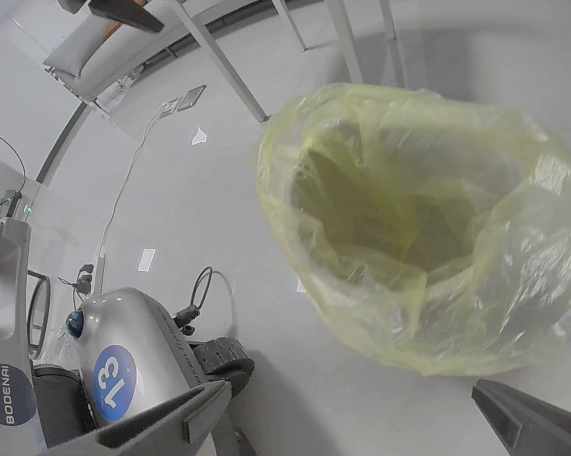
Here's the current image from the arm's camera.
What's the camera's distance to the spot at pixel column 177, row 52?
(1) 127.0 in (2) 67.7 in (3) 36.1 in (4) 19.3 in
(2)
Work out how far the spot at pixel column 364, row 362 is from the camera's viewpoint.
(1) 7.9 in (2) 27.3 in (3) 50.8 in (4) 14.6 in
(4)
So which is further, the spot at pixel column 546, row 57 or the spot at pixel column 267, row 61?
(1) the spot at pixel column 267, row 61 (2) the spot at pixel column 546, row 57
(1)
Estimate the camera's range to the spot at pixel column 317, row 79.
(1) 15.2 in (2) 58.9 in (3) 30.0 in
(3)
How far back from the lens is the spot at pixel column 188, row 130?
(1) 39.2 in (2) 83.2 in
(1)
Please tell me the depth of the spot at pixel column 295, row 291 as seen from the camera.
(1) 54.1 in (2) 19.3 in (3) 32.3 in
(2)
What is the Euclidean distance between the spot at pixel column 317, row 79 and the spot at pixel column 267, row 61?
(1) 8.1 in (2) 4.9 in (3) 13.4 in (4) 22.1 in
(3)
